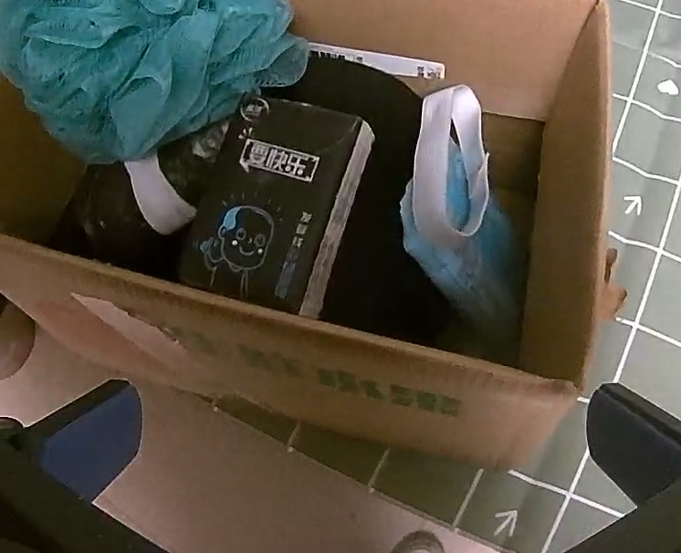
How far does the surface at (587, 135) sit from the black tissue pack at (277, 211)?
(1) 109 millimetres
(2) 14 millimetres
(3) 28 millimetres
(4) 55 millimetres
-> (1)
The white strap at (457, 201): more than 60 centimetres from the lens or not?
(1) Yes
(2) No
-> (2)
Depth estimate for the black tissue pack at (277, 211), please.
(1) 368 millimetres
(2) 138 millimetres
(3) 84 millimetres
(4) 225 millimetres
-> (4)
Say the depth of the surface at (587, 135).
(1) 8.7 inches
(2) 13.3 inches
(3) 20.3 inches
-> (1)
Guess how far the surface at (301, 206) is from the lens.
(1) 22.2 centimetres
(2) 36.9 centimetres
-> (1)
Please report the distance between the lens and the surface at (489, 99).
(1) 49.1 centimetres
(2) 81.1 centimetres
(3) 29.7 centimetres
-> (3)
